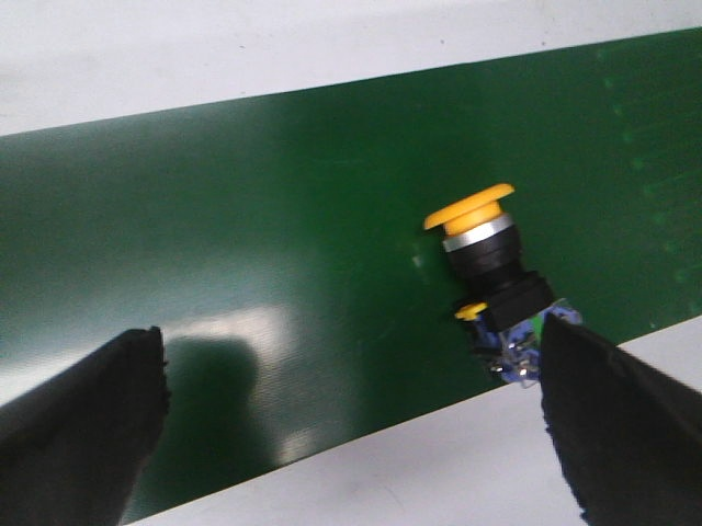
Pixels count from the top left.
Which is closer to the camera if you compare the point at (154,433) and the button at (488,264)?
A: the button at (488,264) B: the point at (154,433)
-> B
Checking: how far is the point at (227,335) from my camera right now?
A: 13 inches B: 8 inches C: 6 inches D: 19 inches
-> B
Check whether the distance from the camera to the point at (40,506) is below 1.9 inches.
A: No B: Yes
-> A
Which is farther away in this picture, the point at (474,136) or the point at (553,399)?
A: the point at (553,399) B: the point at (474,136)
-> B
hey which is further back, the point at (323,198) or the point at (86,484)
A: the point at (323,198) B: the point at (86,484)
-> A
